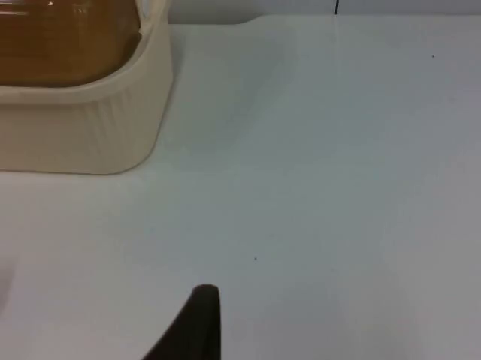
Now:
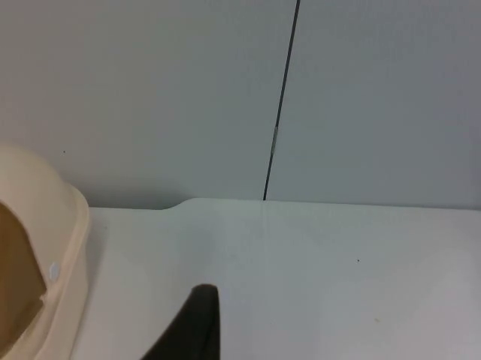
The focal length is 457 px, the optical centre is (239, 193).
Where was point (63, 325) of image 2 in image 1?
[155, 71]
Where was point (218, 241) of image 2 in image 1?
[290, 46]
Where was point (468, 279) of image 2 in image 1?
out of view
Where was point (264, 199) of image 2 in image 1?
[335, 13]
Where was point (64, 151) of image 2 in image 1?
out of view
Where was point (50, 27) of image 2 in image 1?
out of view
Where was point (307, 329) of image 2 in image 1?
[379, 105]
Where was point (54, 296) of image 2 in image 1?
[146, 30]
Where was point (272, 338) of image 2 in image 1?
[344, 111]
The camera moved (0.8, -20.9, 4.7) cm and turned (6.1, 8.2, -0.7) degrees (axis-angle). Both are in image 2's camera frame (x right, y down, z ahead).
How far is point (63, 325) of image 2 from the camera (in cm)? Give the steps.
In image 1: (155, 71)
Lens distortion: small
Without the rotation = (155, 71) rotated by (-6.1, -8.2, 0.7) degrees = (89, 117)
Parallax in y = 117 - 325 = -208 px
Pixels from centre = 117 - 193 = -76 px
Depth = (focal length * move down - pixels from centre * move ahead) / parallax = (457 * (-20.9) - (-76) * 4.7) / (-208) = (-9551.3 - (-357.2)) / (-208) = -9194.1 / (-208) = 44.2 cm
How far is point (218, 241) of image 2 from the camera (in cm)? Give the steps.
In image 1: (290, 46)
Lens distortion: small
Without the rotation = (290, 46) rotated by (-6.1, -8.2, 0.7) degrees = (225, 99)
Parallax in y = 99 - 241 = -142 px
Pixels from centre = 99 - 193 = -94 px
Depth = (focal length * move down - pixels from centre * move ahead) / parallax = (457 * (-20.9) - (-94) * 4.7) / (-142) = (-9551.3 - (-441.8)) / (-142) = -9109.5 / (-142) = 64.2 cm
